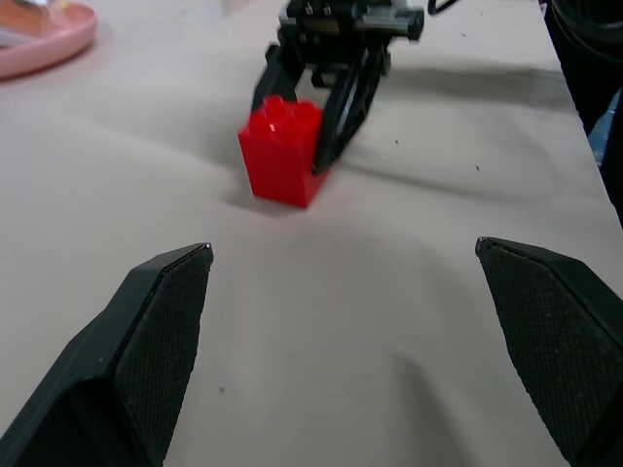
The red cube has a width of 34 mm.
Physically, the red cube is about 52 mm in length.
